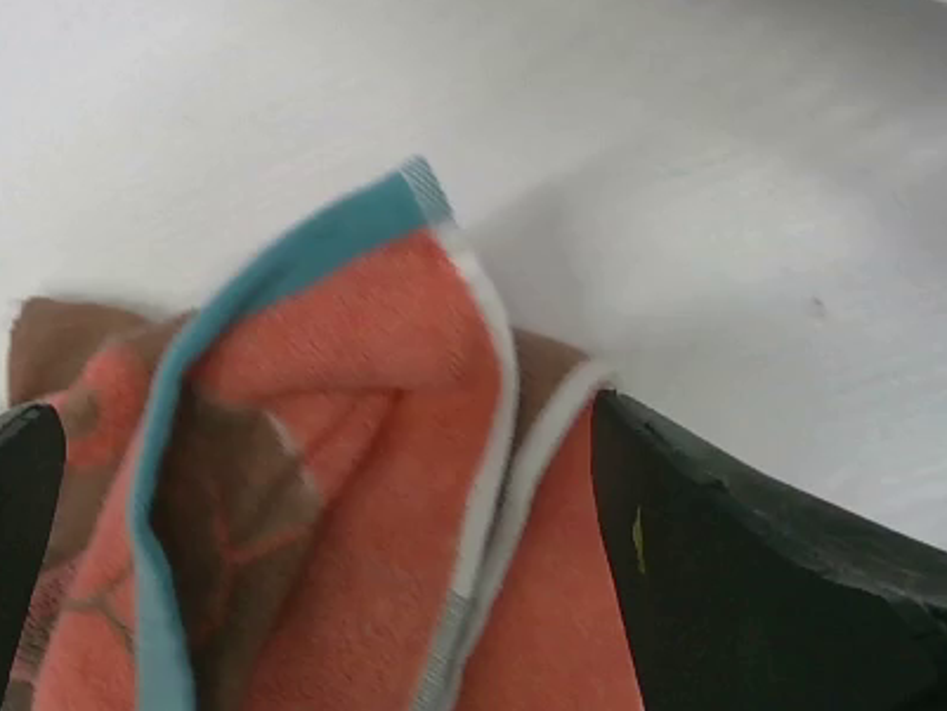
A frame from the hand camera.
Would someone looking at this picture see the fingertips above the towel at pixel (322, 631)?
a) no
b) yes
b
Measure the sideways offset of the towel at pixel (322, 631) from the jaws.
left: 0.003 metres
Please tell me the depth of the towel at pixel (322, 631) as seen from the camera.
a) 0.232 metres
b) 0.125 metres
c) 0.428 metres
a
